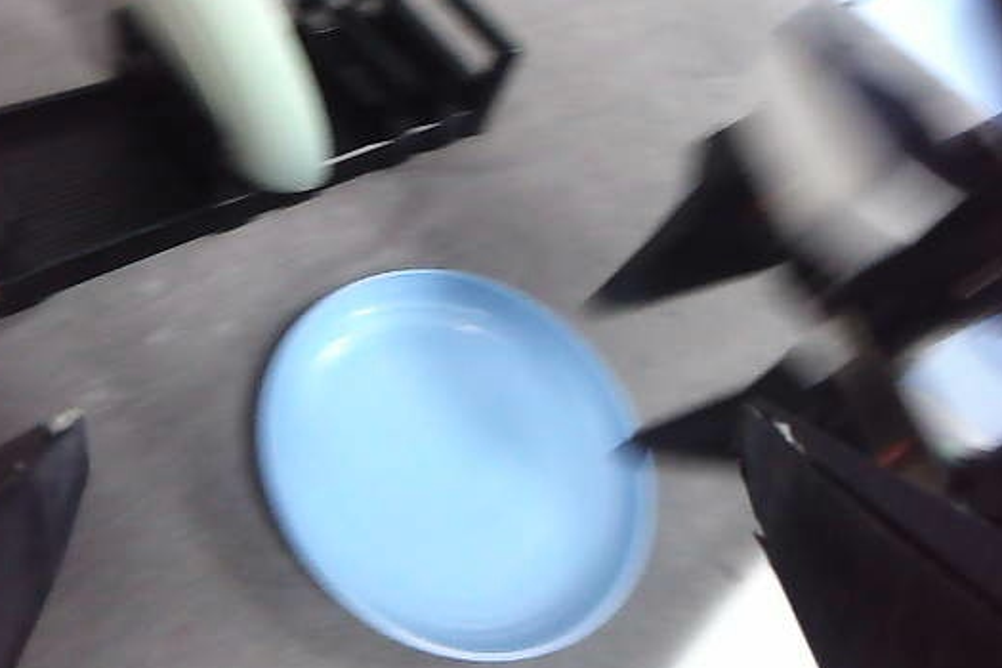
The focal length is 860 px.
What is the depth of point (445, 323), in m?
0.49
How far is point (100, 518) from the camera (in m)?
0.38
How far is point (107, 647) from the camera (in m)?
0.35
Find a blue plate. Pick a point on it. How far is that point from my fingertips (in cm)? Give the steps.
Where the fingertips would meet: pixel (422, 432), depth ~ 12.3 cm
Blue plate: pixel (453, 489), depth ~ 43.3 cm
Forward = object depth - fingertip depth = 43.3 - 12.3 = 31.0 cm
Right of the fingertips ~ 1.8 cm
Down from the fingertips ~ 10.3 cm
Distance = sqrt(forward**2 + right**2 + down**2) = sqrt(31.0**2 + 1.8**2 + 10.3**2) = 32.7 cm
